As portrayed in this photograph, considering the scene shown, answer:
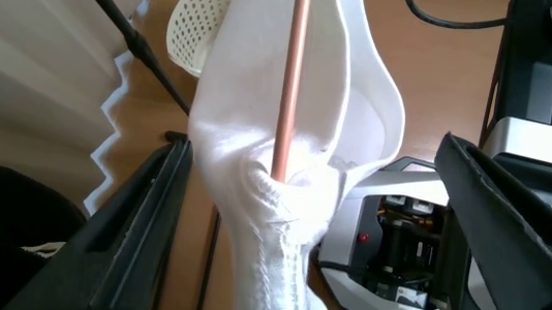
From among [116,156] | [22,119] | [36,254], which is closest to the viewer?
[36,254]

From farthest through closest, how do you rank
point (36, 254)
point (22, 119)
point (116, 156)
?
point (116, 156) → point (22, 119) → point (36, 254)

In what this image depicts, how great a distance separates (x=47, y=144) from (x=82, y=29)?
1.245 feet

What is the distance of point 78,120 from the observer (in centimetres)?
112.5

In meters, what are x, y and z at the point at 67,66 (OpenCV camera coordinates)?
(-0.655, -0.278, 1.085)

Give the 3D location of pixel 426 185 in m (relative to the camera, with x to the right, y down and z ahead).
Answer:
(0.498, 0.101, 1.088)

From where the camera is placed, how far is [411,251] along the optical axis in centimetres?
109.1

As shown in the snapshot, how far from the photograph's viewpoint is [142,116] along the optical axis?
4.642ft

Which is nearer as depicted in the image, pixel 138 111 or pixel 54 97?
pixel 54 97

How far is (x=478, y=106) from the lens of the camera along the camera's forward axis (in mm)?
1386

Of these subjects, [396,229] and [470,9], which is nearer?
[396,229]

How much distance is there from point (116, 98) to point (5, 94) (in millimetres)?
574

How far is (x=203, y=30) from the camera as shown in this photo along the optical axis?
1349mm

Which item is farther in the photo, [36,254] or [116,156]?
[116,156]

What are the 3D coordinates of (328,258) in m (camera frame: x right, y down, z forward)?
(0.170, 0.335, 1.070)

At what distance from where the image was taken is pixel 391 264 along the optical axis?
3.570 ft

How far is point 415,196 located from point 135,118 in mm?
1124

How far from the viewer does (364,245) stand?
1.103 meters

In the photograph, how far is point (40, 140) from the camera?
1.021 m

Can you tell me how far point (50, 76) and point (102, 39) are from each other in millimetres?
272

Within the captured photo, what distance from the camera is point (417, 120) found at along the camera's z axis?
1.391m

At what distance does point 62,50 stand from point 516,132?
1178 millimetres

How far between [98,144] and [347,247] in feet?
3.314
